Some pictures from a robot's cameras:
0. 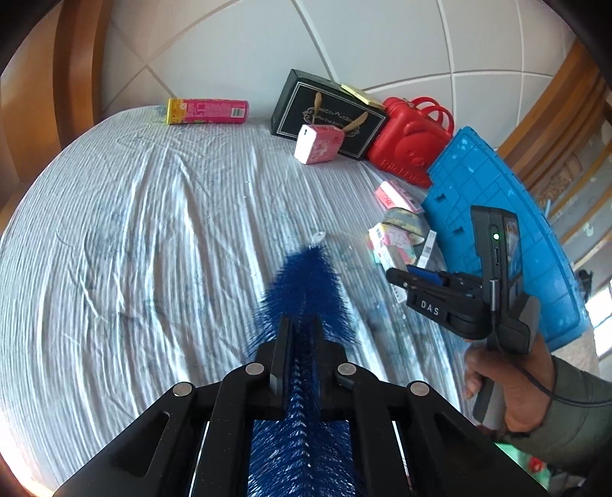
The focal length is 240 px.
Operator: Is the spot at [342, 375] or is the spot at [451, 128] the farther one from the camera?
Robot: The spot at [451, 128].
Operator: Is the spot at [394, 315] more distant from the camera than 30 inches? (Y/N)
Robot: N.
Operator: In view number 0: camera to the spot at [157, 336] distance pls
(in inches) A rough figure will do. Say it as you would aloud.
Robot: Nine inches.
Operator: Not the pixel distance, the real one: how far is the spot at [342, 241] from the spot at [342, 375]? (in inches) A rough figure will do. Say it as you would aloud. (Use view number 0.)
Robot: Fifteen inches.
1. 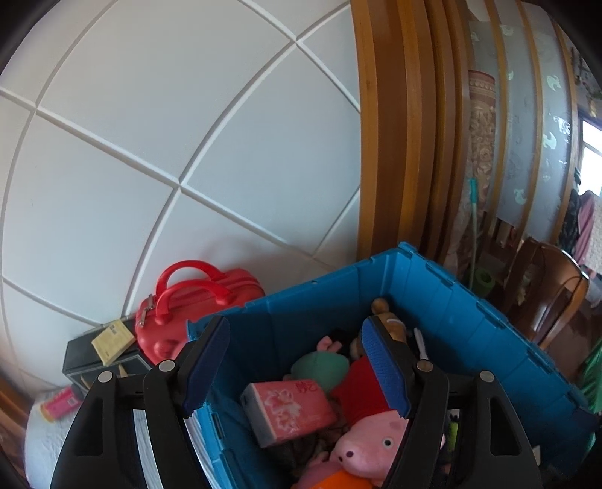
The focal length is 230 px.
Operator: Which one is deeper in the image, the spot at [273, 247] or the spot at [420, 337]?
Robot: The spot at [273, 247].
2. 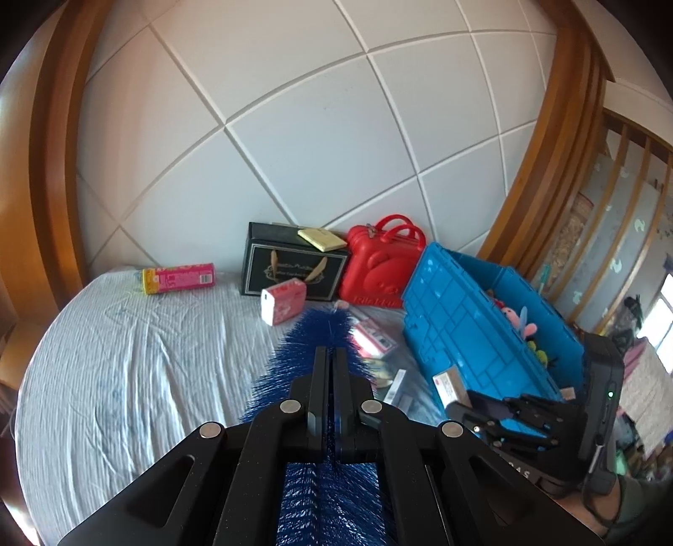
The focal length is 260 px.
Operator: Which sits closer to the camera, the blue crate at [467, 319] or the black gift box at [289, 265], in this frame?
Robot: The blue crate.
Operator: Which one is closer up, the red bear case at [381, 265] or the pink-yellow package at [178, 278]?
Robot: The pink-yellow package.
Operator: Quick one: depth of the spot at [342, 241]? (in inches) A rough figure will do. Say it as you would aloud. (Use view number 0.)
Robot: Eighteen inches.
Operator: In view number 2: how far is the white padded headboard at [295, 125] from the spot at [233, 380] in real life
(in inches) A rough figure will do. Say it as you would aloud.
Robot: Twenty-five inches.
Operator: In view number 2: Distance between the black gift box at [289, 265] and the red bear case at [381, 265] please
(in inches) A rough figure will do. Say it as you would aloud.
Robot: Ten inches.
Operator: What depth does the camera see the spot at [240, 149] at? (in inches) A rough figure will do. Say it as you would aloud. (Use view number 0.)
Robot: Nineteen inches.
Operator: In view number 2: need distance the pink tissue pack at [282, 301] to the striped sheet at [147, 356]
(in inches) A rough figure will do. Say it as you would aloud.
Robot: Fourteen inches.
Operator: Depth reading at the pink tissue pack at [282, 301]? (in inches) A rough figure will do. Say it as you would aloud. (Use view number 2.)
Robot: Twenty-five inches.
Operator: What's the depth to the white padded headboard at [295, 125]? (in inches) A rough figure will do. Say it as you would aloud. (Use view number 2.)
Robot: Twenty-three inches.
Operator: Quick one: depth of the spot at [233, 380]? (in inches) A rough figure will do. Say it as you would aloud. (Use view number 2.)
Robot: Twenty inches.
